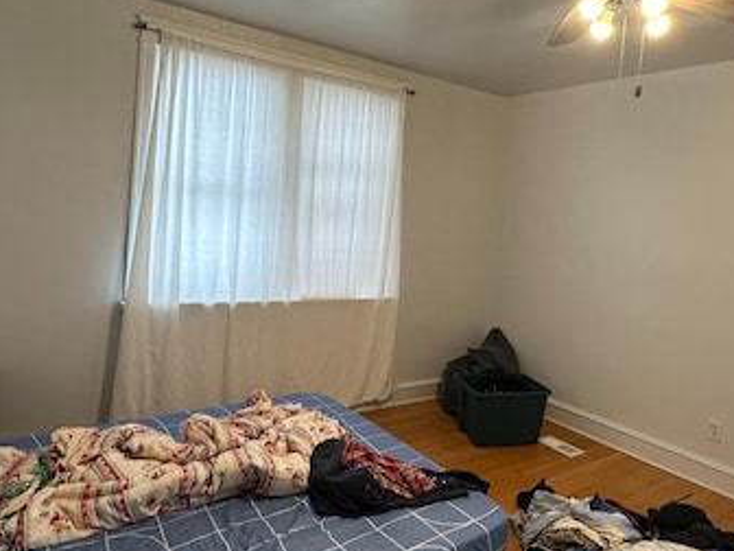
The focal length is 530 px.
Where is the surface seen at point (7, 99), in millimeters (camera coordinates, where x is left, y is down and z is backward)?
(1667, -848, -2609)

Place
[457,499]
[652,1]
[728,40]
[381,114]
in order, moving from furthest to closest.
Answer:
[381,114] > [728,40] > [457,499] > [652,1]

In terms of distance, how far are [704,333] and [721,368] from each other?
21 centimetres

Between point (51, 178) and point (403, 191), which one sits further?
point (403, 191)

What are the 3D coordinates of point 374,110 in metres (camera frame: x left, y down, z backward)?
(-0.08, -1.13, -3.51)

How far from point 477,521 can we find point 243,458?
2.76ft

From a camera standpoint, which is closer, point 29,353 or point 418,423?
point 29,353

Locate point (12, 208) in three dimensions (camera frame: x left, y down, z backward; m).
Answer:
(1.67, -0.34, -2.69)

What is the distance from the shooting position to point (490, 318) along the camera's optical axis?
442 centimetres

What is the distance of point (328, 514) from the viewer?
188 cm

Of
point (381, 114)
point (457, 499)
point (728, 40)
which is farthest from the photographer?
point (381, 114)

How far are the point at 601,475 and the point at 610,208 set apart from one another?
1701 millimetres

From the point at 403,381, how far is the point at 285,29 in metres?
2.59

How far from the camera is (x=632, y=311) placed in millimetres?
3370

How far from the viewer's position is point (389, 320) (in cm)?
379

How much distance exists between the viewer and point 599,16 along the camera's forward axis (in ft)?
5.30

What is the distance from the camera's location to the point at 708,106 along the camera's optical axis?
2.89m

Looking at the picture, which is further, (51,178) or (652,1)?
(51,178)

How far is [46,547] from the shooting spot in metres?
1.69

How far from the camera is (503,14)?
2.44 metres

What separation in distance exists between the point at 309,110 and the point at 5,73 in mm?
1507

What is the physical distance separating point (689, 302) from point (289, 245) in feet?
8.13

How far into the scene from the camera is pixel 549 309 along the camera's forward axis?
12.9ft
